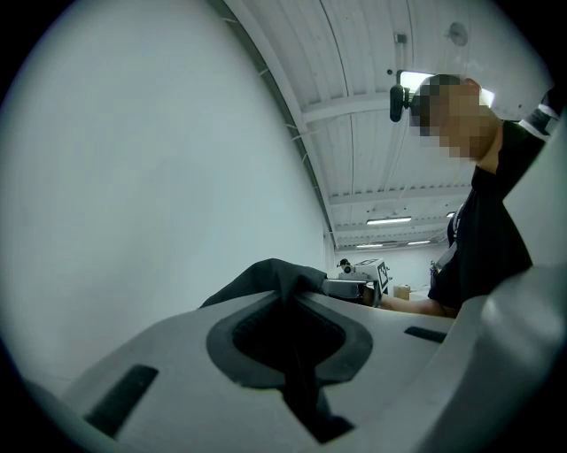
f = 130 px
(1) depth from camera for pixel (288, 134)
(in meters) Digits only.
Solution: 1.26
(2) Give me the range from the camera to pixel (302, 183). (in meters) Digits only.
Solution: 1.57
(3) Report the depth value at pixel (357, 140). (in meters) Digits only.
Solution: 1.41
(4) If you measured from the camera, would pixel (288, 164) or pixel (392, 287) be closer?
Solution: pixel (288, 164)
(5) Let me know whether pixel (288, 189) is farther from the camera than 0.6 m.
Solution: Yes.
